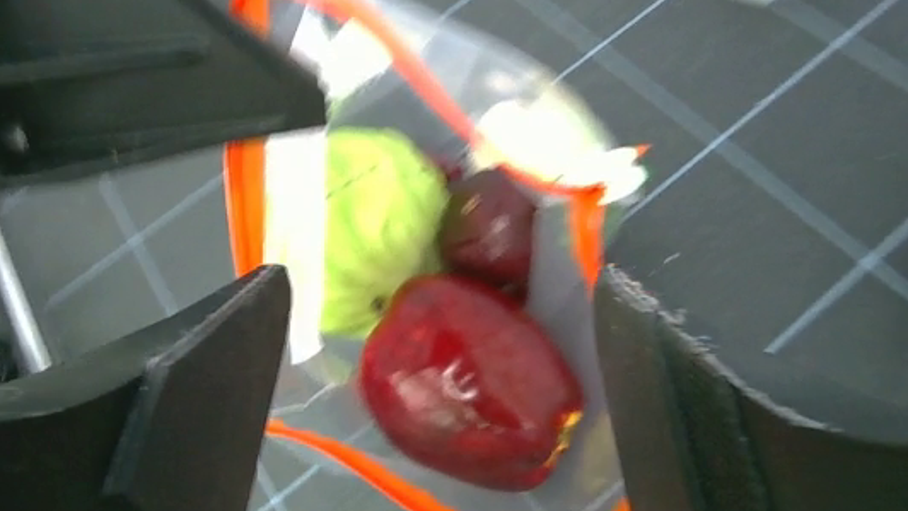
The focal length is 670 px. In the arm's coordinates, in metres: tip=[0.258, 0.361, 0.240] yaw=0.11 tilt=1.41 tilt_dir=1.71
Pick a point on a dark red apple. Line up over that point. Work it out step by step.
Dark red apple: pixel (468, 387)
Spot straight below the gripper: (497, 395)
Offset right in the picture ≈ -0.009 m
Offset up in the picture ≈ 0.002 m
Picture right, in the arm's axes = (cos(yaw), sin(yaw)) = (cos(0.11), sin(0.11)) = (0.994, 0.110)
Picture up, in the arm's axes = (-sin(yaw), cos(yaw)) = (-0.110, 0.994)
Move = offset right × picture right + offset up × picture up = -0.009 × (0.994, 0.110) + 0.002 × (-0.110, 0.994) = (-0.009, 0.001) m
New position = tip + move = (0.258, 0.361) + (-0.009, 0.001) = (0.249, 0.362) m
Length of the move = √((-0.009)² + 0.001²) = 0.009 m
Already lined up (within 0.02 m)? 0.009 < 0.02, so yes
